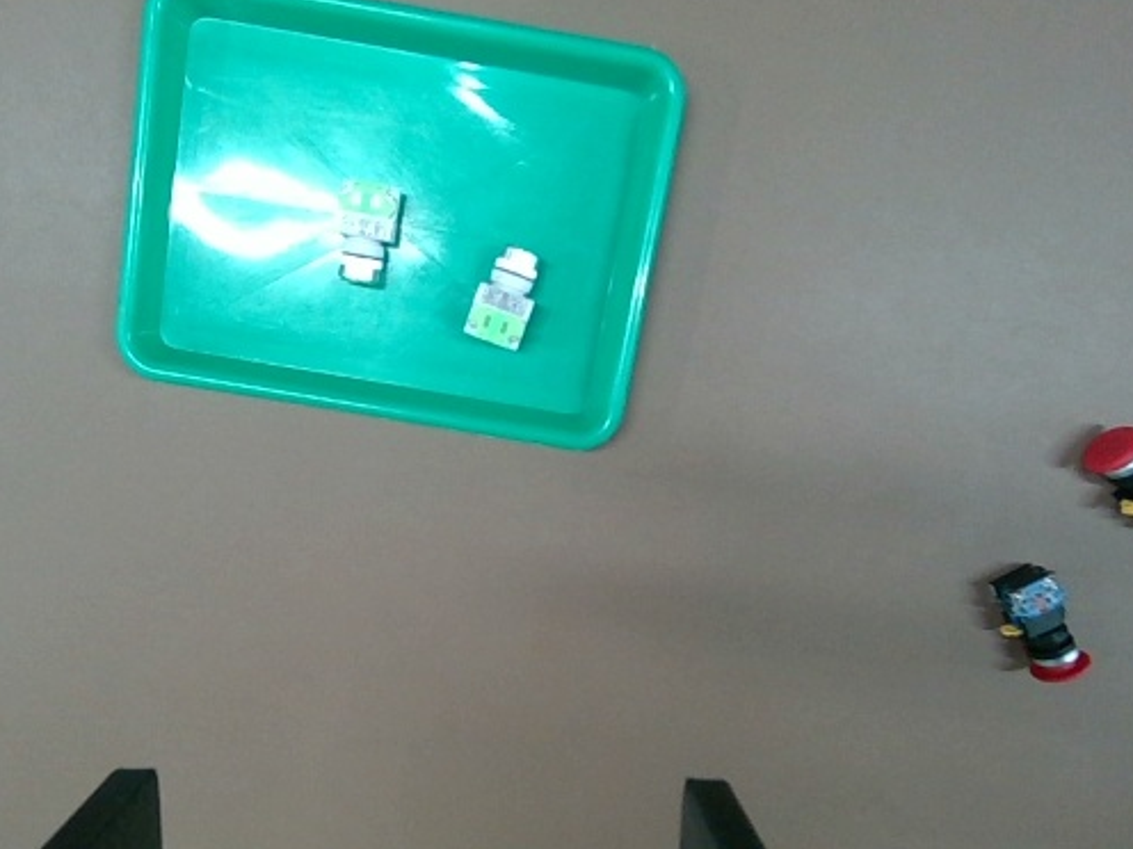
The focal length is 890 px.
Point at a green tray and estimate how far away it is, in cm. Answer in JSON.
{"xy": [519, 138], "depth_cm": 57.2}
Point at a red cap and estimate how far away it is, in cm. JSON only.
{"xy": [1118, 446], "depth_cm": 58.7}
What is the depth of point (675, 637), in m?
0.643
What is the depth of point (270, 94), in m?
0.567
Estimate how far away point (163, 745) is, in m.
0.661
